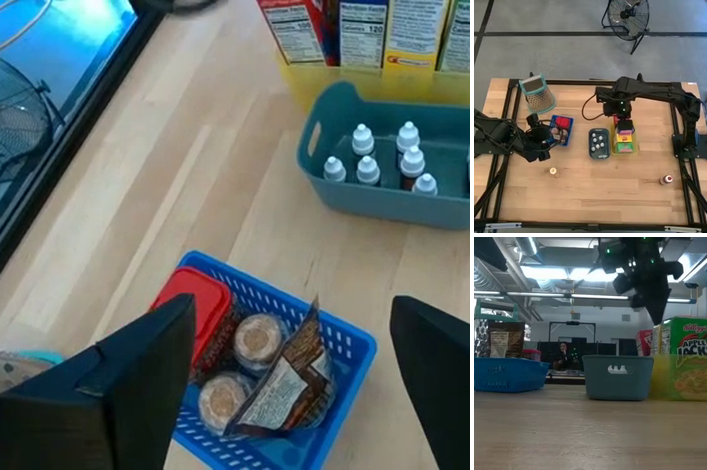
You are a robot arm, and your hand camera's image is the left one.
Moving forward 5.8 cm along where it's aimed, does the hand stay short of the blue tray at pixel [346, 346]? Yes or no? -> Yes
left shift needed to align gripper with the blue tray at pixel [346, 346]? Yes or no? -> No
